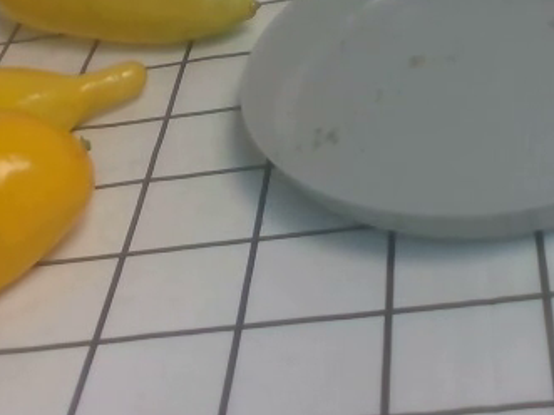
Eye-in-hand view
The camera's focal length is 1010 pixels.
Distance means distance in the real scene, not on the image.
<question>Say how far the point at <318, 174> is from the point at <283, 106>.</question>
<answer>4.7 cm</answer>
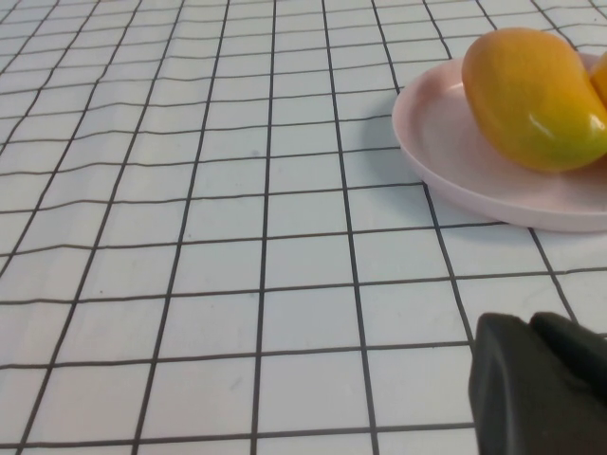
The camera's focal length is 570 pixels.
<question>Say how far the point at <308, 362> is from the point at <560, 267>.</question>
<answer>13.4 cm</answer>
